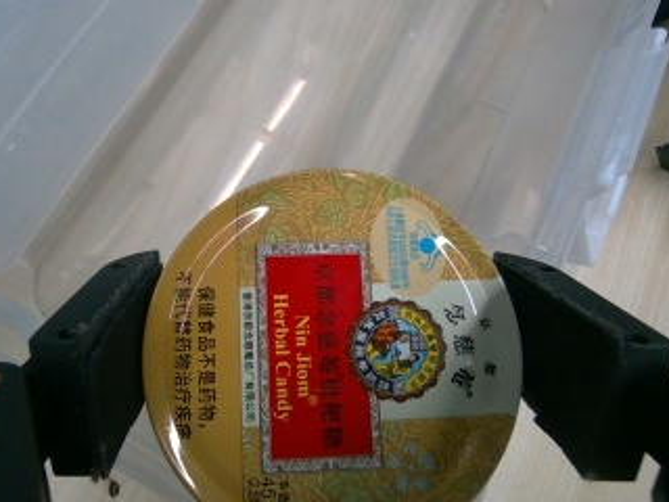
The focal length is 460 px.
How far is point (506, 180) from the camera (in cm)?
24.3
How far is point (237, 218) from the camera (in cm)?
7.8
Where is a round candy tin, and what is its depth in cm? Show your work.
Position in the image: (331, 350)
Endpoints: (146, 337), (516, 333)
Span in the image = sqrt((516 - 146)^2 + (337 - 333)^2) = 370 px
True span ≈ 6.2 cm
Distance = focal length * true span / span in the image = 460 * 6.2 / 370 = 7.7 cm
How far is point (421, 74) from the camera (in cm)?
25.9
